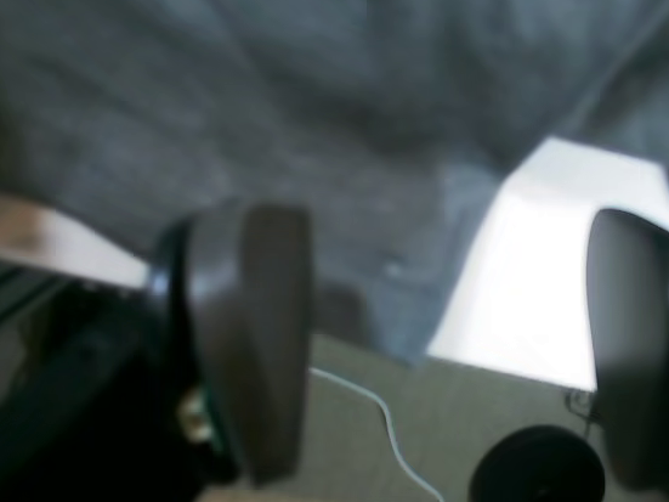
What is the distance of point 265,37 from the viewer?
0.386ft

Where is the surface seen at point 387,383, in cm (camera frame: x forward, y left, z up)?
(85.7, -7.1, -17.3)

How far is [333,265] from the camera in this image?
5.22 inches

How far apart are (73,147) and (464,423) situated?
824 mm

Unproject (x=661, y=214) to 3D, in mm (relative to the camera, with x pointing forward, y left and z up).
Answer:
(141, -73, 8)

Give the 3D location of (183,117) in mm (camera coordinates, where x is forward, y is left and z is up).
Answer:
(127, 26, 23)

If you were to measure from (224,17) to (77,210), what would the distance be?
0.044 meters

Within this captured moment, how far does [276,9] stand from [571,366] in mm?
98

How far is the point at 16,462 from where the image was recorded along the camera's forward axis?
0.066 meters

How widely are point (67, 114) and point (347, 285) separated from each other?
0.188 feet

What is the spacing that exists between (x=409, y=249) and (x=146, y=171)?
0.164ft

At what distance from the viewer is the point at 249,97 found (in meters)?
0.124

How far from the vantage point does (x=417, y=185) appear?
0.129 meters

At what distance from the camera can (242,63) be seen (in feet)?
0.396

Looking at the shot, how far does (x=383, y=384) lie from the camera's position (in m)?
0.856

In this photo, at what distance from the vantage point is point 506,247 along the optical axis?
0.141m

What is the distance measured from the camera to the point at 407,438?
2.879 feet

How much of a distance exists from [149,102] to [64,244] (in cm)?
3.4
